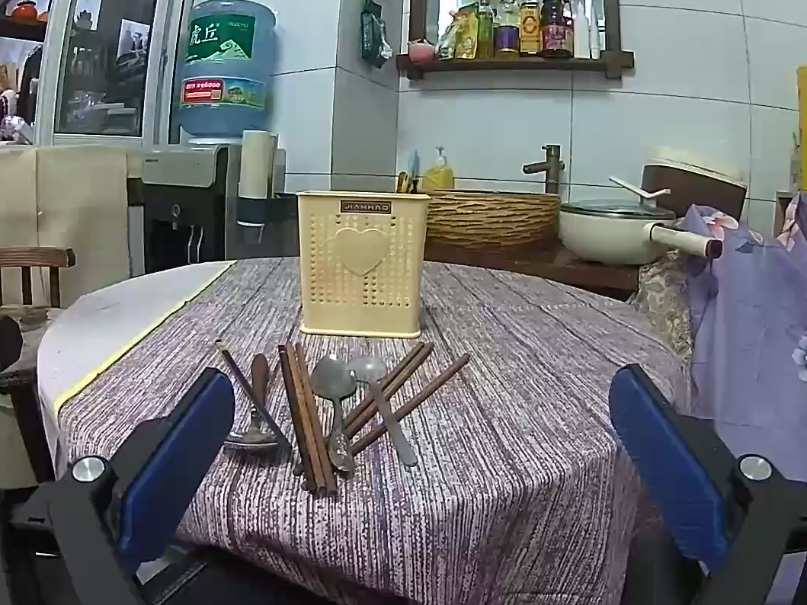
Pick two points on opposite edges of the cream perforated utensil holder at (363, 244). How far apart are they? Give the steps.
Actual span ≈ 13.0 cm
Edges: (300, 260), (421, 266)
Apparent span = √((421 − 300)² + (266 − 260)²) = 121 px
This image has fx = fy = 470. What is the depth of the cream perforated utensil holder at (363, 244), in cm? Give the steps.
Depth = focal length × actual span / apparent span = 470 × 13.0 / 121 = 50.5 cm
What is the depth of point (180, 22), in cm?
123.2
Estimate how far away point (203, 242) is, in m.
1.10
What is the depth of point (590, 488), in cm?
26.0
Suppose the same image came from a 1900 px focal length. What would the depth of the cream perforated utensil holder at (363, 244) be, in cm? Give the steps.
Depth = focal length × actual span / apparent span = 1900 × 13.0 / 121 = 204.1 cm
